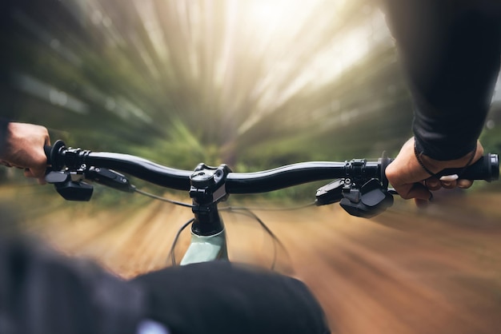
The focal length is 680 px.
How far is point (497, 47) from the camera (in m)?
0.702
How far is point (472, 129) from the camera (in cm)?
75.9
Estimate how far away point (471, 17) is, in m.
0.685
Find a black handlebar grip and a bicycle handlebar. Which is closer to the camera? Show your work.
Black handlebar grip: at (478, 169), depth ≈ 82.9 cm
Bicycle handlebar: at (249, 179), depth ≈ 96.2 cm
Comparison: 82.9 < 96.2
Closer: black handlebar grip
